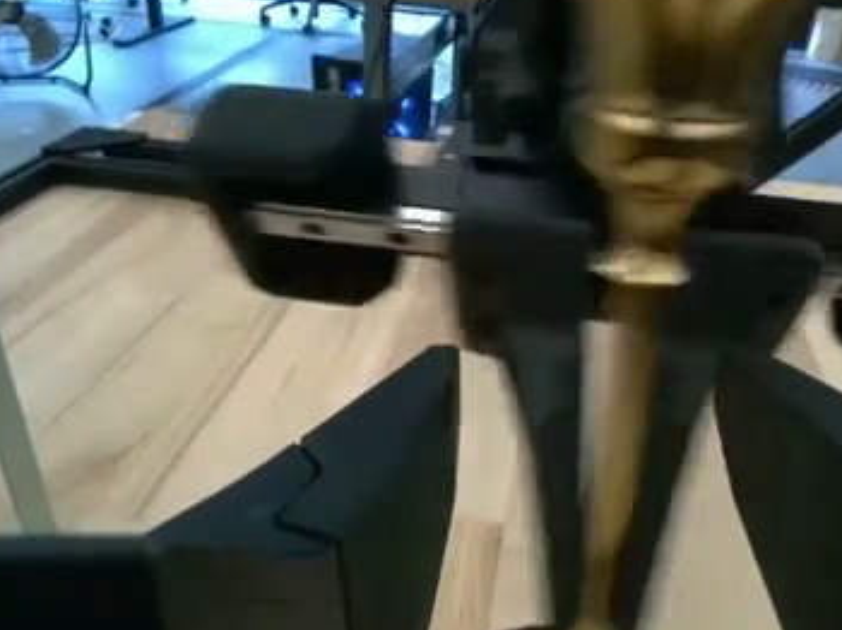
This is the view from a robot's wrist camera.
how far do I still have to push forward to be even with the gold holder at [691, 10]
approximately 3.1 cm
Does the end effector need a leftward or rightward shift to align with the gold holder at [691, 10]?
right
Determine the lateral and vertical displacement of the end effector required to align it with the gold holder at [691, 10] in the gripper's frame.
1.6 cm to the right, 4.9 cm up
